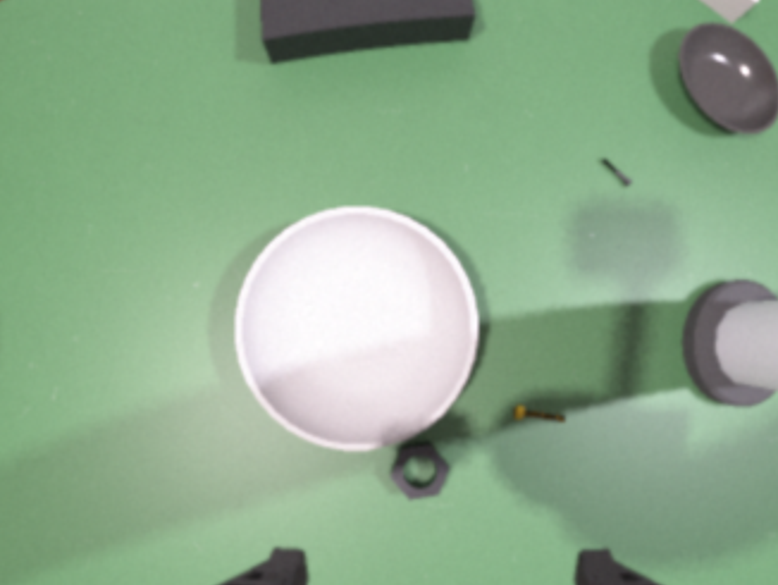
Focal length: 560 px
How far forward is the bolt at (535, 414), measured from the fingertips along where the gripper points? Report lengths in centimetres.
19.7 centimetres
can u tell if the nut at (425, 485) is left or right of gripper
left
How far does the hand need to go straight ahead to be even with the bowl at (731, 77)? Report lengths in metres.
0.291 metres
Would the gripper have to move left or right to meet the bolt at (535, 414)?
right
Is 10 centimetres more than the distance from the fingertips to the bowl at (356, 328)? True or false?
false
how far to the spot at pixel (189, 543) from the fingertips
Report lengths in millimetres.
262 millimetres
